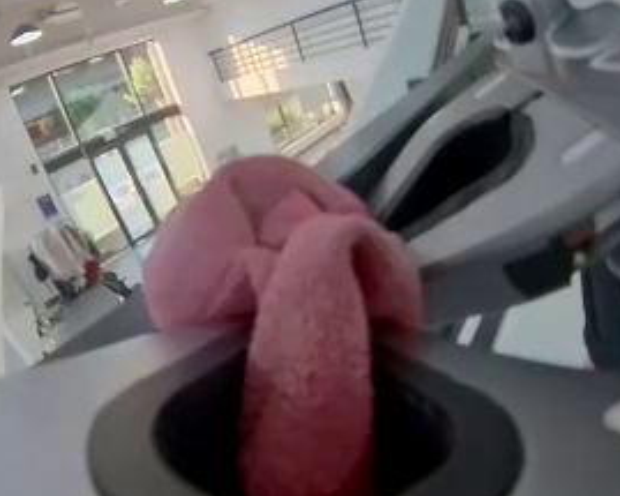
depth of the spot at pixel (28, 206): 5.31 metres
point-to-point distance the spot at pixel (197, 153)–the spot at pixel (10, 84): 4.07 metres
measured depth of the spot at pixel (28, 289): 5.56 metres
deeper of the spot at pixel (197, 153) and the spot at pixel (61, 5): the spot at pixel (197, 153)
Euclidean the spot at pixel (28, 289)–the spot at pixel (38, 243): 0.93 metres
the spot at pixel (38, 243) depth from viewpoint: 5.44 metres
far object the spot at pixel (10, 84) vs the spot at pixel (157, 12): the spot at pixel (157, 12)
